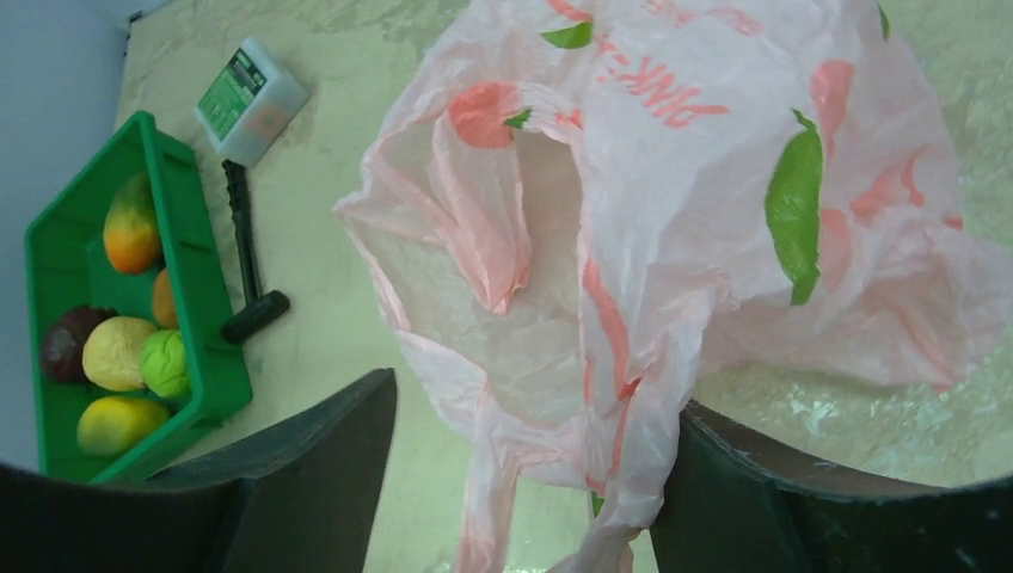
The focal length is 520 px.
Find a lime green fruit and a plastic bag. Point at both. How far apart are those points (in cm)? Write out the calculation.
Lime green fruit: at (163, 355), depth ≈ 47.5 cm
Plastic bag: at (708, 232), depth ≈ 13.0 cm
Offset in the image plane ≈ 38.2 cm
Depth offset = 47.5 - 13.0 = 34.5 cm
Total distance = sqrt(offset in the image plane^2 + depth offset^2) = sqrt(38.2^2 + 34.5^2) = 51.5 cm
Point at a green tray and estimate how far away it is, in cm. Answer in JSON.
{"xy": [75, 279], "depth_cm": 65.0}
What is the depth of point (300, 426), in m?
0.096
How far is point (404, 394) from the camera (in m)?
0.416
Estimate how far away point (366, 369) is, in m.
0.438
